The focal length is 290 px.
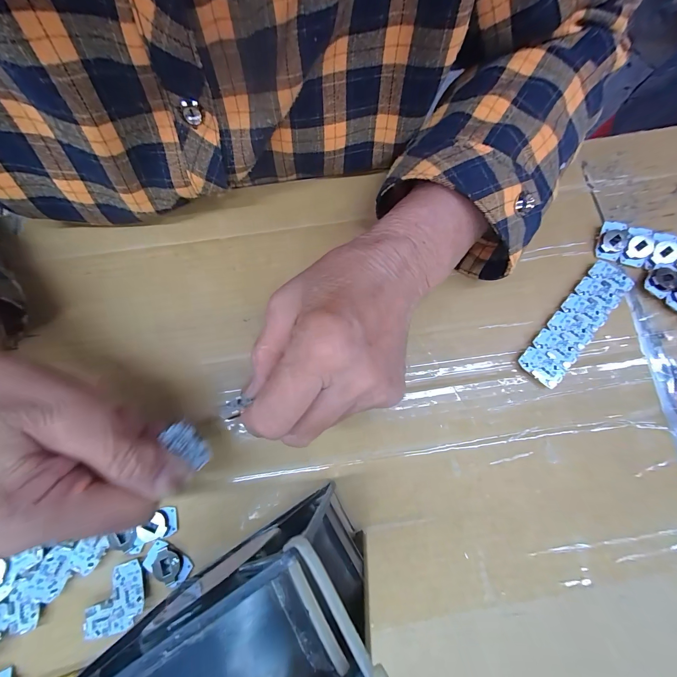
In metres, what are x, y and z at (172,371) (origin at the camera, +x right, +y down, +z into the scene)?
(-0.127, 0.025, 0.221)

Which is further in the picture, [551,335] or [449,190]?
[551,335]

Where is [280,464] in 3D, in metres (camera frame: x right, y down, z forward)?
(-0.042, 0.090, 0.207)

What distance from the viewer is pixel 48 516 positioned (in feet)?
0.39

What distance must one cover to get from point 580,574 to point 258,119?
1.163ft

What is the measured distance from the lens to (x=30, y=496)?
0.12 m

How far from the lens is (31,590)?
0.18 metres

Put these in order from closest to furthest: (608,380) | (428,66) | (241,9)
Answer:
(241,9) → (428,66) → (608,380)

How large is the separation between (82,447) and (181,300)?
0.13m

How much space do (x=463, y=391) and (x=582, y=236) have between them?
161 millimetres

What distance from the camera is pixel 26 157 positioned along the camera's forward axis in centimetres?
18.0

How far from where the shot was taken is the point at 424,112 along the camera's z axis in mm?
201

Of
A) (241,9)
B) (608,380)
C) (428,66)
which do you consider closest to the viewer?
(241,9)

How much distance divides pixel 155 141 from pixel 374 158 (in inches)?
6.11

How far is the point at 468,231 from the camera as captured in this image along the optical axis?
6.97 inches

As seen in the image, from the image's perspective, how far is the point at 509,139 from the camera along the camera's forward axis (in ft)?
0.57

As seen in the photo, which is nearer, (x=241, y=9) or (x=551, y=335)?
(x=241, y=9)

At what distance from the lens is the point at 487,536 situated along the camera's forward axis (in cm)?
19.1

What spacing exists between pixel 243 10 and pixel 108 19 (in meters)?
0.06

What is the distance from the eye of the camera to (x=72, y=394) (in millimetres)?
133

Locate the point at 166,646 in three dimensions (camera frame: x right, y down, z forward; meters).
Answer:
(-0.048, 0.087, 0.082)

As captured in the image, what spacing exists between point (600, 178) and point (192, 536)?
0.42m

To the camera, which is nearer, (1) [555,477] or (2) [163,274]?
(1) [555,477]
